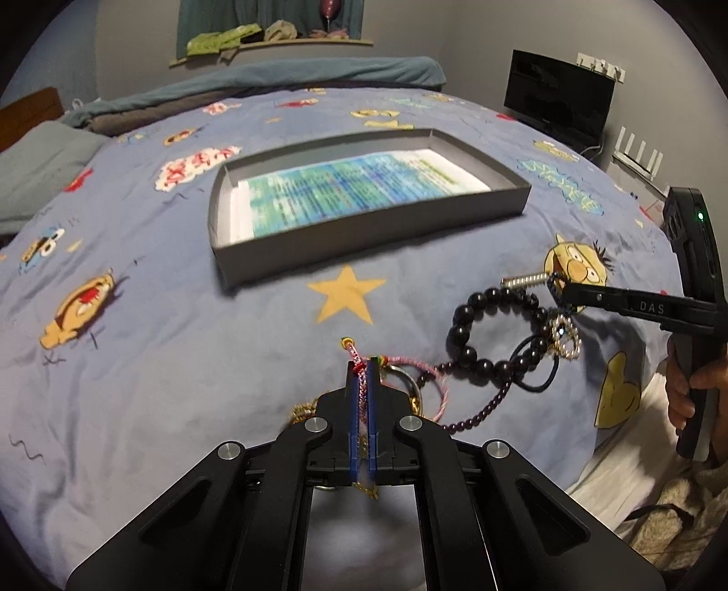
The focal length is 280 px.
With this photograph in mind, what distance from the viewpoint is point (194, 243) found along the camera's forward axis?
0.22 metres

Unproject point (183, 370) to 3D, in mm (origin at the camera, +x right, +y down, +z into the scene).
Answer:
(-109, 42, 139)

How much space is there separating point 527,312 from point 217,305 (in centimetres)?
23.8

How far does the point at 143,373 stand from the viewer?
130 millimetres

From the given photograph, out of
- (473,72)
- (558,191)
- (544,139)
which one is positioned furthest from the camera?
(473,72)

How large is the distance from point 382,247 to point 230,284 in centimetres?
11.7

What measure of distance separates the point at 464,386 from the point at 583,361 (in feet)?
0.40

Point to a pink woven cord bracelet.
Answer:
(355, 353)

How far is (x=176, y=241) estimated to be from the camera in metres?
0.22

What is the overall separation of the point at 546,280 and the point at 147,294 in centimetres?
34.0

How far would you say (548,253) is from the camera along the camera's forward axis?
22.8 cm

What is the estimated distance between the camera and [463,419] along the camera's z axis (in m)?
0.16

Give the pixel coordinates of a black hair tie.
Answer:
[537,378]

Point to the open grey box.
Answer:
(364,204)

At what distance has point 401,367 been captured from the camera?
0.17 meters

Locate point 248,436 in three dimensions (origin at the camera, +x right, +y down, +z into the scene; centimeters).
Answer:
(-6.3, 7.4, 13.1)

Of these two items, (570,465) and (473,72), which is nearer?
(570,465)

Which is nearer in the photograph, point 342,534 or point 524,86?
point 342,534

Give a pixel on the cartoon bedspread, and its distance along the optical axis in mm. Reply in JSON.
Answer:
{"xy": [181, 340], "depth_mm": 152}

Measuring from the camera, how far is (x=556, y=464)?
0.441 feet

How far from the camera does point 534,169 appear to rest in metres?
0.38

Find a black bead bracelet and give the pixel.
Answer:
(491,331)
